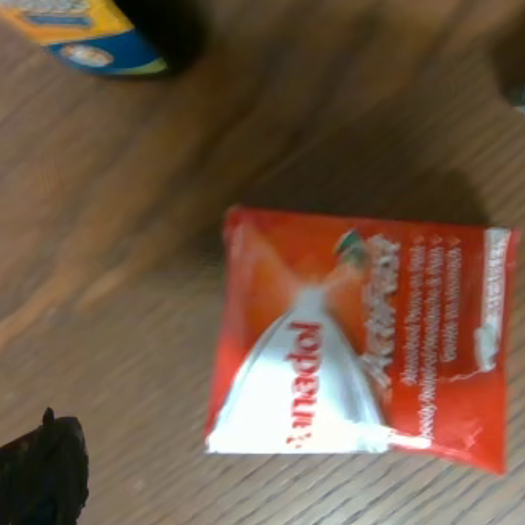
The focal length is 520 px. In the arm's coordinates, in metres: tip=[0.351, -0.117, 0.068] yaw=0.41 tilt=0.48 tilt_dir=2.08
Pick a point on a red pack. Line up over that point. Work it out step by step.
Red pack: pixel (364, 341)
Where the gripper would land: (348, 412)
Offset right in the picture ≈ 0.004 m
Offset up in the picture ≈ 0.019 m
Picture right, in the arm's axes = (cos(yaw), sin(yaw)) = (cos(0.41), sin(0.41)) = (0.917, 0.399)
Picture up, in the arm's axes = (-sin(yaw), cos(yaw)) = (-0.399, 0.917)
Move = offset right · picture right + offset up · picture up = 0.004 · (0.917, 0.399) + 0.019 · (-0.399, 0.917) = (-0.004, 0.019) m
Target = tip + move = (0.351, -0.117) + (-0.004, 0.019) = (0.347, -0.098) m
Distance to move = √((-0.004)² + 0.019²) = 0.019 m
Lined up already (within 0.02 m)? 0.019 < 0.02, so yes
